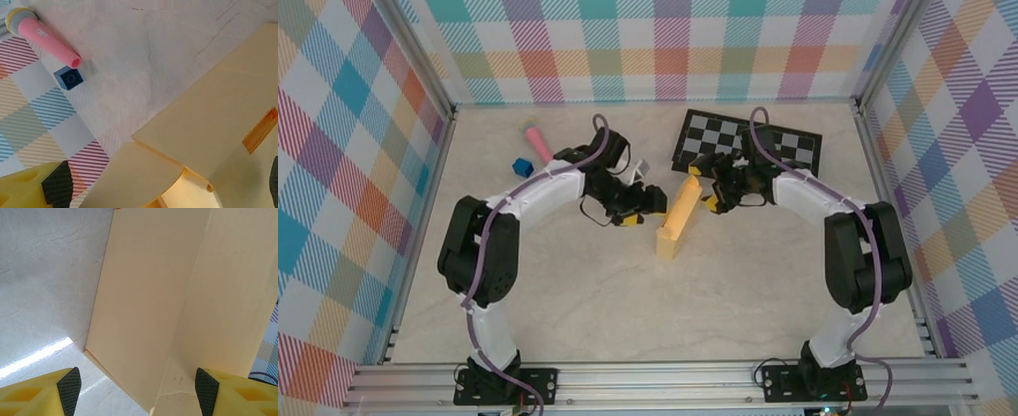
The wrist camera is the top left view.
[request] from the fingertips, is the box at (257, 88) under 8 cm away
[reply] yes
